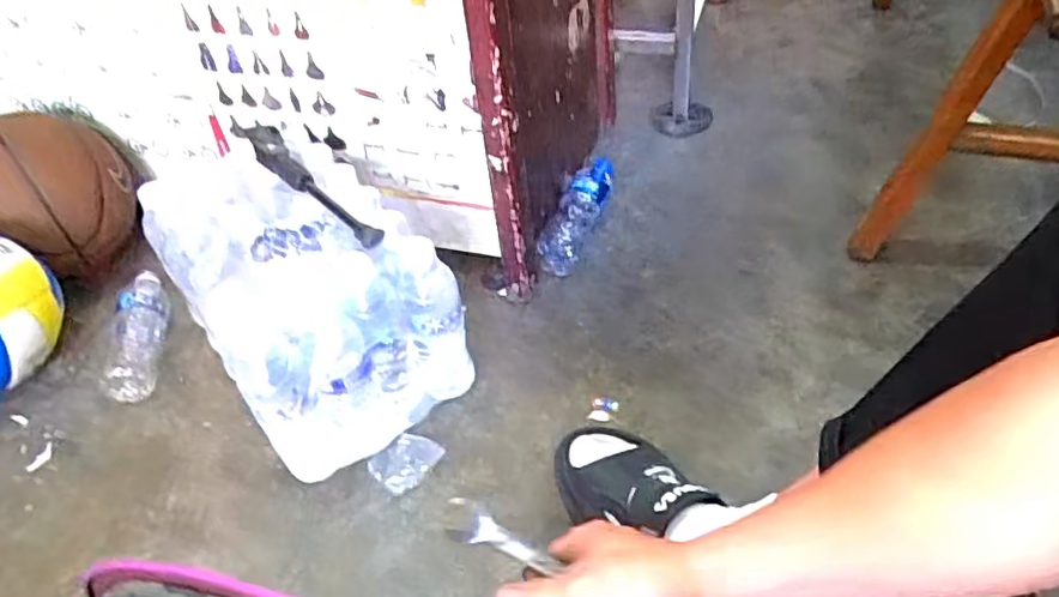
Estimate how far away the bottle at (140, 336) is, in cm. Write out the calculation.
Endpoints: (151, 271), (125, 402)
Actual span: about 17.7 cm
Apparent span = sqrt((151 - 125)^2 + (402 - 271)^2) = 134 px
Focal length: about 720 px
Distance from the camera = focal length * actual span / apparent span = 720 * 17.7 / 134 = 95.1 cm
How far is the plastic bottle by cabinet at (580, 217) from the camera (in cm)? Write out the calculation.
Endpoints: (605, 158), (546, 273)
Actual span: about 19.0 cm
Apparent span = sqrt((605 - 546)^2 + (273 - 158)^2) = 129 px
Distance from the camera = focal length * actual span / apparent span = 720 * 19.0 / 129 = 106.0 cm
